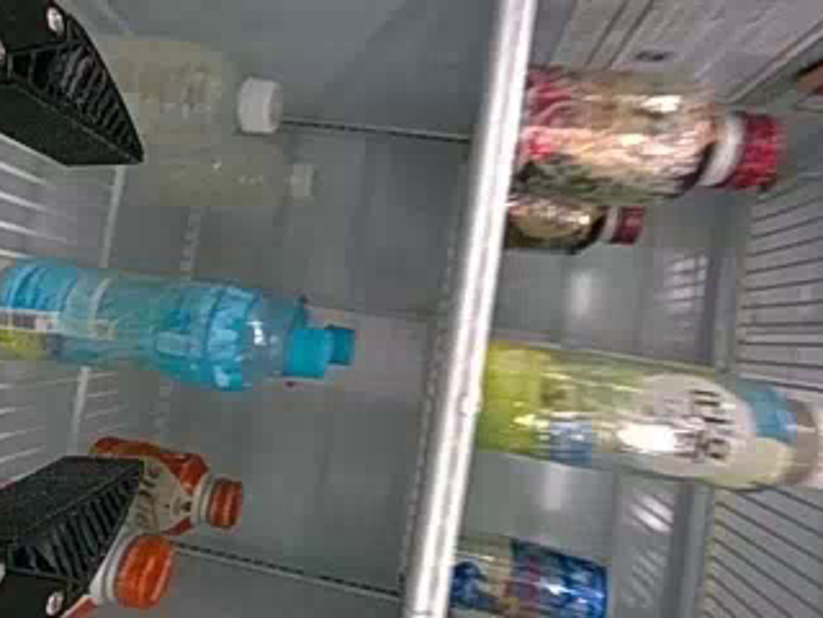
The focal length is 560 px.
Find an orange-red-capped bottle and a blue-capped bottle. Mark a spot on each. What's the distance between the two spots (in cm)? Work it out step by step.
Orange-red-capped bottle: at (189, 498), depth ≈ 44.2 cm
Blue-capped bottle: at (222, 336), depth ≈ 31.4 cm
Offset in the image plane ≈ 14.6 cm
Depth offset = 44.2 − 31.4 = 12.8 cm
Distance = √(offset in the image plane² + depth offset²) = √(14.6² + 12.8²) = 19.4 cm
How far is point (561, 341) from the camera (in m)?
0.58
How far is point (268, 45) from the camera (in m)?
0.43
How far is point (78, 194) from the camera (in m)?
0.41
